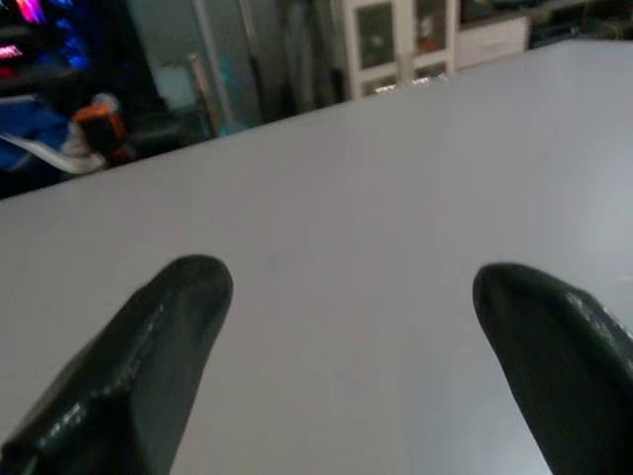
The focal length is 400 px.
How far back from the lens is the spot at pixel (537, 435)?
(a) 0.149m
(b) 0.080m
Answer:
(b)
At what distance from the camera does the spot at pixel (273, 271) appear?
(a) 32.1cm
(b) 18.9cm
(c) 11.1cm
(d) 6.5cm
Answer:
(a)
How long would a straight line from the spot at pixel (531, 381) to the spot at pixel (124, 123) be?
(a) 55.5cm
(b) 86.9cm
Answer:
(b)
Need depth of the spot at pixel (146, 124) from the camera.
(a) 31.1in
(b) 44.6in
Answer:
(a)
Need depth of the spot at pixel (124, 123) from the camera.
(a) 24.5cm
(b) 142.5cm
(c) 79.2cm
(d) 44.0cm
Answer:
(c)
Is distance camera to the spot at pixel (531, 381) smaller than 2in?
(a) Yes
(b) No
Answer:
(b)
